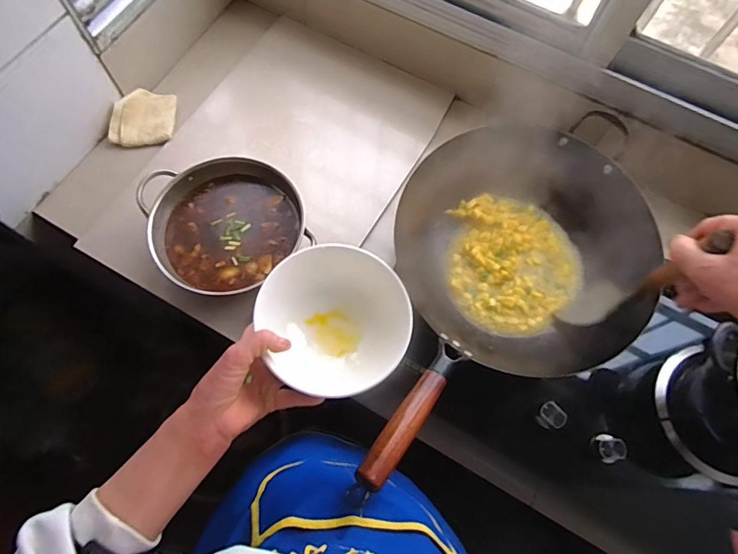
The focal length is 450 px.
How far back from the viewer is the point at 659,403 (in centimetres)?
74.6

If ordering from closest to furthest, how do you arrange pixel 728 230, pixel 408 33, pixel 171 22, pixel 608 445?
pixel 728 230
pixel 608 445
pixel 171 22
pixel 408 33

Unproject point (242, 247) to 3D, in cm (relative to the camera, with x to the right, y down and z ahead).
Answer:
(-19.2, -4.5, 68.9)

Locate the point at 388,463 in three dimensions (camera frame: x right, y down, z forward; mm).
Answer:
(20, 194, 469)

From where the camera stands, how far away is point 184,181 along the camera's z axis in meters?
0.698

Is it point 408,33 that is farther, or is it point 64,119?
point 408,33

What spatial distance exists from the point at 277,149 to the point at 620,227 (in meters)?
0.564

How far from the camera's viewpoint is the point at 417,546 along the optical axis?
1.425 feet

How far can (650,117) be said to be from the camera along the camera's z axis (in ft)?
2.280

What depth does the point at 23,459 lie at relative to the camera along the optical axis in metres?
1.064

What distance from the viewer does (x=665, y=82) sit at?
65.7cm

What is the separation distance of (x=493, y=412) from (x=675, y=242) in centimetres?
69.7

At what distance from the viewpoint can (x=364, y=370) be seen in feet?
1.427

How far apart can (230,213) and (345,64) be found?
1.404 feet

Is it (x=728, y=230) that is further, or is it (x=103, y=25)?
(x=103, y=25)

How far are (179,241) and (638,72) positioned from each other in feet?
2.391

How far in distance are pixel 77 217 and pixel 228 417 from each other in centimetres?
53.5

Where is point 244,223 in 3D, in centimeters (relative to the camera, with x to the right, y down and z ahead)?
(-19.3, -8.3, 70.3)

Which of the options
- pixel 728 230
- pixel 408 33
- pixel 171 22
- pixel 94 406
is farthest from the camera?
pixel 94 406

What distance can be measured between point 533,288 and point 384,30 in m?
0.581

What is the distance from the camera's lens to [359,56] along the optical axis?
0.926 metres

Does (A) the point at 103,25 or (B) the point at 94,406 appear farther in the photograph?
(B) the point at 94,406

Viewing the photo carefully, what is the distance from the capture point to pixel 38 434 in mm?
1086
